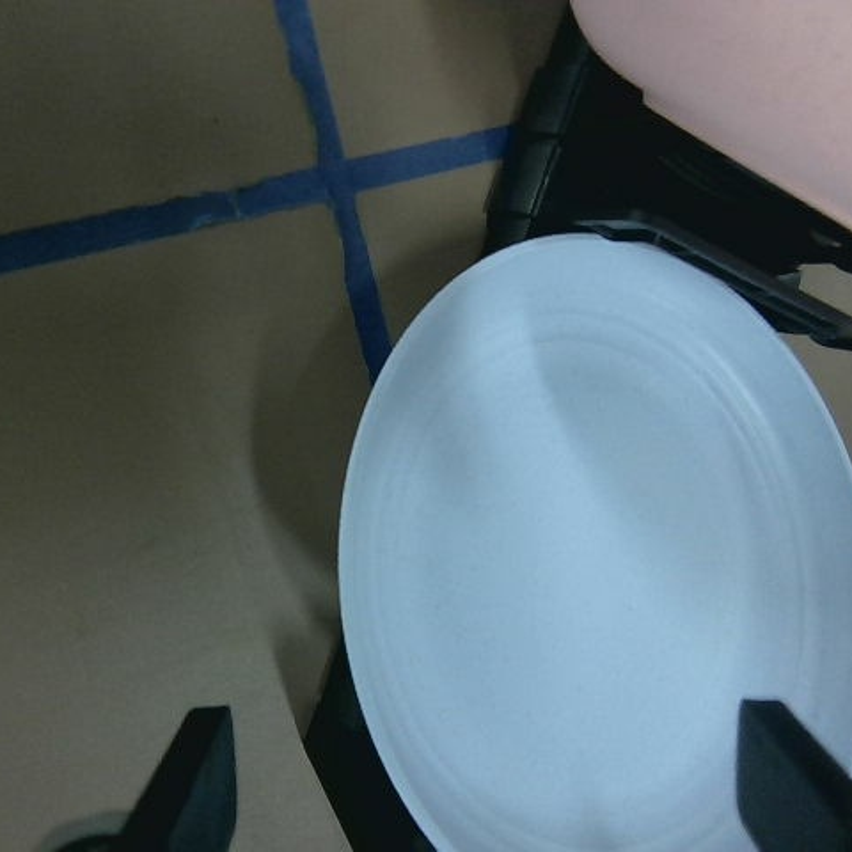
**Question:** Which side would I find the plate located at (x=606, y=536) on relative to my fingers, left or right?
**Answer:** right

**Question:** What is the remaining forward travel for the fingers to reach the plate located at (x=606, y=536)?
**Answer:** 11.2 cm

